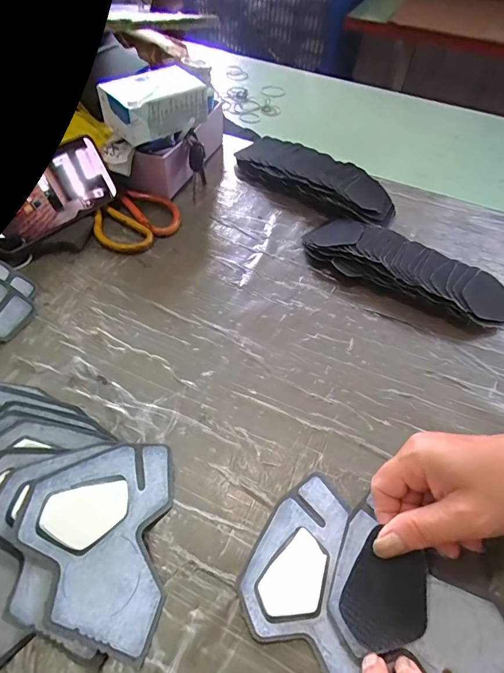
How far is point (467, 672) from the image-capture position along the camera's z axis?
23.5 cm

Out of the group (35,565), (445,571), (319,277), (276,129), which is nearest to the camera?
(35,565)

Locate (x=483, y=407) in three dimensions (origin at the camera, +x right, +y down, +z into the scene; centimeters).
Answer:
(20.9, 6.4, 35.1)

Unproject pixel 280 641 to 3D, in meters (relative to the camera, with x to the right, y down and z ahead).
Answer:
(0.018, 0.191, 0.244)

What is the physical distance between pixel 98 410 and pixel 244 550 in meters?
0.165

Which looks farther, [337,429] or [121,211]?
[121,211]

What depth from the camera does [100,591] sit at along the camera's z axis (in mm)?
243

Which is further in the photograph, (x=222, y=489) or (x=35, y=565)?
(x=222, y=489)

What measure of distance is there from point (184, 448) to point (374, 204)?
1.227 ft

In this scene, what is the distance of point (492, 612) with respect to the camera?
0.254 meters

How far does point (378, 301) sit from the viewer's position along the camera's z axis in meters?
0.422

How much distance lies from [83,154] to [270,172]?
0.736ft

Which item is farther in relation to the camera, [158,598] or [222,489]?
[222,489]

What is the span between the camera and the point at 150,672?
0.770 ft

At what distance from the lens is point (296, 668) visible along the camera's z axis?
237mm

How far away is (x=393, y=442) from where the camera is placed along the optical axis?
1.072ft

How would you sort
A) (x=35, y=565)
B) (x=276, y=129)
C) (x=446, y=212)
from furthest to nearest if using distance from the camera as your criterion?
(x=276, y=129), (x=446, y=212), (x=35, y=565)

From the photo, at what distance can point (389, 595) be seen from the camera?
0.822ft

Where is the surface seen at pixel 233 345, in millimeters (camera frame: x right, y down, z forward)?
(-18, 9, 380)

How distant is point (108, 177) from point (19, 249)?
130mm

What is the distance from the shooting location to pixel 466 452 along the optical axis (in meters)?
0.248

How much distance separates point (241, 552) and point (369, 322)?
249mm

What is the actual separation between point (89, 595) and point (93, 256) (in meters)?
0.328
